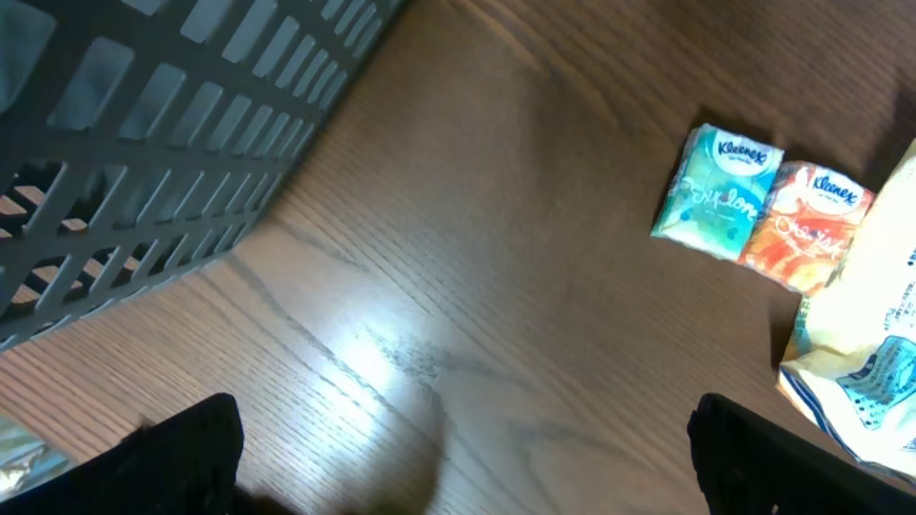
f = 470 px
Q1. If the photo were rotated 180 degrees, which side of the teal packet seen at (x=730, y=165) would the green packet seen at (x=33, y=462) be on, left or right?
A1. right

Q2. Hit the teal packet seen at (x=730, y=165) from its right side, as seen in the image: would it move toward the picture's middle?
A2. yes

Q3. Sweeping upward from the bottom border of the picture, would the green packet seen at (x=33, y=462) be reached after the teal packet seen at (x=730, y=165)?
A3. no

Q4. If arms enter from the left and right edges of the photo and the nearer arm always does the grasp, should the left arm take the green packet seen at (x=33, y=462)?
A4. yes

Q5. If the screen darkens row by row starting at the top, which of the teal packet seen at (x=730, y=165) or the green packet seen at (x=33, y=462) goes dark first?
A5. the teal packet

